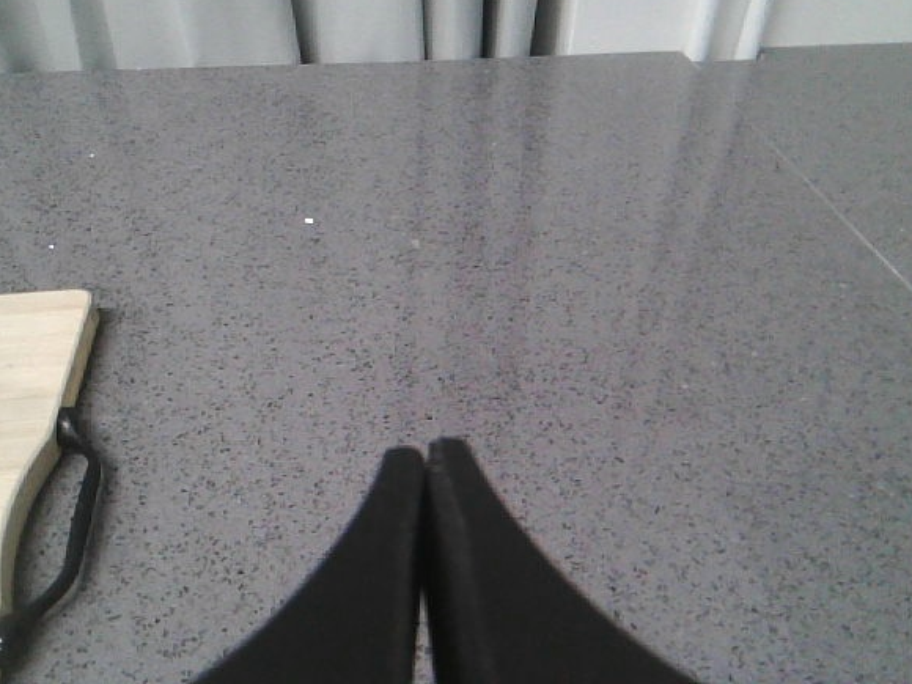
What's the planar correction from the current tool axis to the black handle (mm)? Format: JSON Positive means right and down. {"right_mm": -145, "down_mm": 135}
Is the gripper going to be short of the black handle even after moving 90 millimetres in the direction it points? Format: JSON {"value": true}
